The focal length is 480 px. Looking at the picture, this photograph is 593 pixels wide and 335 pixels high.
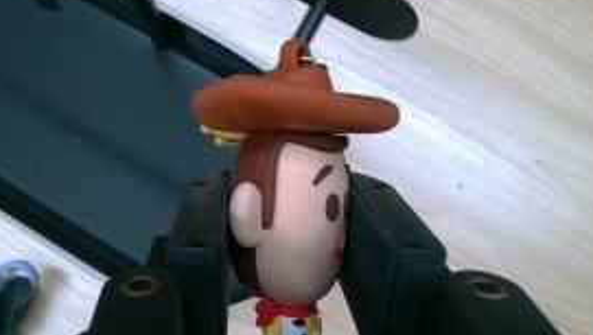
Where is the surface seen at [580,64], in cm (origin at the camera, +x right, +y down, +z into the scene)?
(18.6, -6.7, 33.7)

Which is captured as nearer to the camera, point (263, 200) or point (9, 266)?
point (263, 200)

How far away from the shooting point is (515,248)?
320 mm

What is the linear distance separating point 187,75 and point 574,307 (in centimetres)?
29.2

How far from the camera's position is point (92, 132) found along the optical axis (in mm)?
304

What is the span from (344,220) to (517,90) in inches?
10.89

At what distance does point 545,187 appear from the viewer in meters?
0.326

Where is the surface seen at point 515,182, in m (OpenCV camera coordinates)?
(0.141, 0.010, 0.325)

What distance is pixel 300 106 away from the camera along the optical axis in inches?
3.43

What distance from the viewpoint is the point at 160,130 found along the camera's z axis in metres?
0.307

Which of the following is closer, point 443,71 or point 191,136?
point 191,136

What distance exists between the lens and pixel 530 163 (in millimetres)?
327

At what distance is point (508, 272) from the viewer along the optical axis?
318mm

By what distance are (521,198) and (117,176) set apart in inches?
10.41

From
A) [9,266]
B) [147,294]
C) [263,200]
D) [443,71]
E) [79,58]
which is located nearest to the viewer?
[147,294]

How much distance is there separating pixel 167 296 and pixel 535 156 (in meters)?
0.314

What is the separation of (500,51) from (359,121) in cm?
28.1

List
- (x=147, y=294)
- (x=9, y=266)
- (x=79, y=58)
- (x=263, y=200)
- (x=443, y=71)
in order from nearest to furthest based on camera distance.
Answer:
1. (x=147, y=294)
2. (x=263, y=200)
3. (x=9, y=266)
4. (x=79, y=58)
5. (x=443, y=71)

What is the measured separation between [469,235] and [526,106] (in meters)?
0.093

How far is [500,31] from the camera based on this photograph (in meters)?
0.335

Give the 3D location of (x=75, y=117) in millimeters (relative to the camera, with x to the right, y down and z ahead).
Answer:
(-147, -34, 304)

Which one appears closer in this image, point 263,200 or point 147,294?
point 147,294

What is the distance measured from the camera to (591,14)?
1.118 feet
